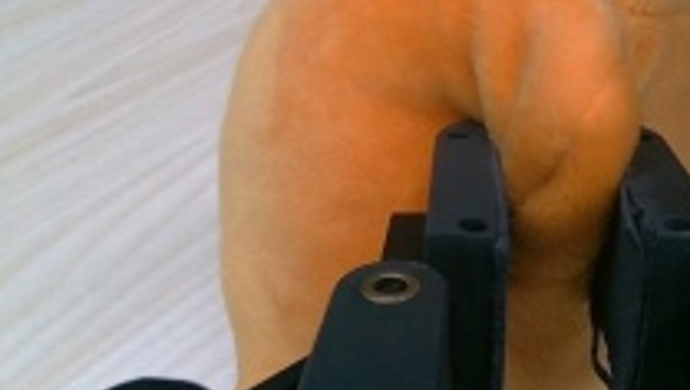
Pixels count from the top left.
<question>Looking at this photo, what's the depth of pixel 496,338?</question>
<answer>3.1 inches</answer>
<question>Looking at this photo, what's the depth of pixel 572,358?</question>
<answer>3.9 inches</answer>
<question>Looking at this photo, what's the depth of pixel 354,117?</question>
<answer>4.3 inches</answer>
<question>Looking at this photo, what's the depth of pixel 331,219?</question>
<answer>4.6 inches</answer>
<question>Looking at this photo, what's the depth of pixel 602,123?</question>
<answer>3.3 inches</answer>
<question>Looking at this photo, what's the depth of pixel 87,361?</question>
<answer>8.6 inches</answer>
